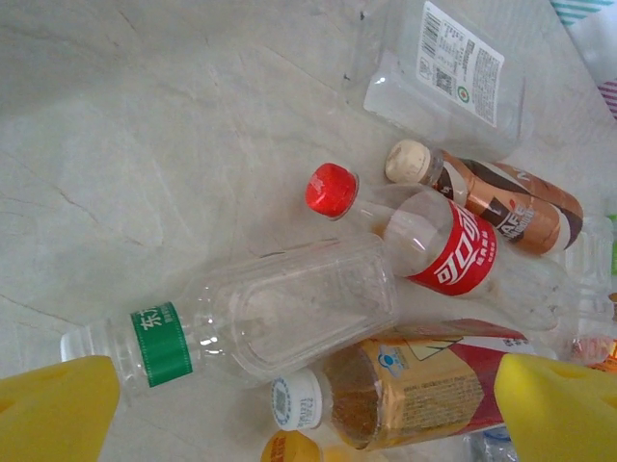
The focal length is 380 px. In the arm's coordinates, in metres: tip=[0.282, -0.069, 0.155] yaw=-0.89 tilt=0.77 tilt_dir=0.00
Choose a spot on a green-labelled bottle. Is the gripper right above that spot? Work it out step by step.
Green-labelled bottle: at (261, 322)
Going straight down, the gripper lands at: (202, 331)
Offset right in the picture ≈ 0.027 m
Offset up in the picture ≈ 0.003 m
Picture right, in the arm's axes = (cos(yaw), sin(yaw)) = (cos(-0.89), sin(-0.89)) = (0.629, -0.777)
Picture up, in the arm's axes = (-sin(yaw), cos(yaw)) = (0.777, 0.629)
Move = offset right · picture right + offset up · picture up = 0.027 · (0.629, -0.777) + 0.003 · (0.777, 0.629) = (0.019, -0.019) m
Goal = tip + move = (0.282, -0.069) + (0.019, -0.019) = (0.301, -0.088) m
Distance to move = √(0.019² + (-0.019)²) = 0.027 m
Lined up (within 0.02 m)? 0.027 ≥ 0.02, so no
